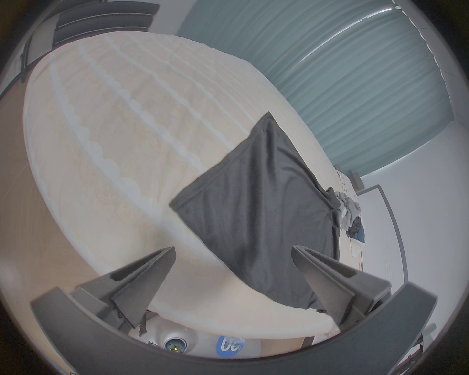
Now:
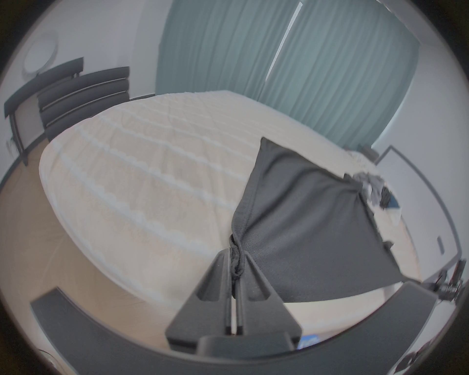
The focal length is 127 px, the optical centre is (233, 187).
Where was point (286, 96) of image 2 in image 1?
[304, 95]
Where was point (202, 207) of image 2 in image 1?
[156, 146]
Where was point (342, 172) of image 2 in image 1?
[327, 185]
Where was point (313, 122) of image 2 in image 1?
[317, 130]
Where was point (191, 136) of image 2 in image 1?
[184, 78]
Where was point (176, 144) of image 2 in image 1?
[163, 78]
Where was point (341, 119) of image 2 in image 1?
[345, 140]
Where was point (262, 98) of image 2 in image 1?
[279, 85]
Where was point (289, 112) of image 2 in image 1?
[299, 111]
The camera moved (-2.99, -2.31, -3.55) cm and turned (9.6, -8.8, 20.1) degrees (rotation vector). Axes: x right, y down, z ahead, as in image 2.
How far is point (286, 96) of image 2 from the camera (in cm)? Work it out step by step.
Same point in image 1: (304, 95)
Lens distortion: too large to triangulate
Depth ≈ 120.2 cm
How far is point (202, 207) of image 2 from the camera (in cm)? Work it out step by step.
Same point in image 1: (156, 146)
Lens distortion: too large to triangulate
Depth ≈ 17.8 cm
